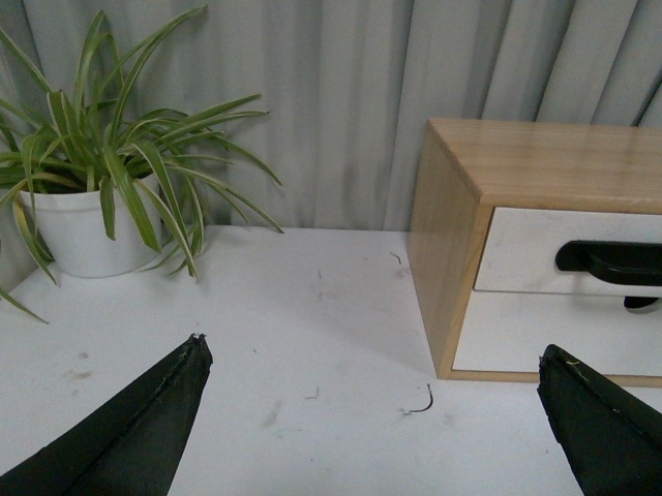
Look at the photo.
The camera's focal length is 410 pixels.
* **the spot at pixel (441, 84) depth estimate:** 560 mm
* **the spot at pixel (555, 79) depth estimate:** 548 mm
* **the spot at pixel (82, 55) depth estimate:** 531 mm
* **the spot at pixel (28, 123) depth estimate:** 516 mm
* **the spot at pixel (403, 192) depth estimate:** 666 mm
* **the spot at pixel (78, 206) depth estimate:** 487 mm
* **viewer distance to the spot at pixel (107, 204):** 407 mm
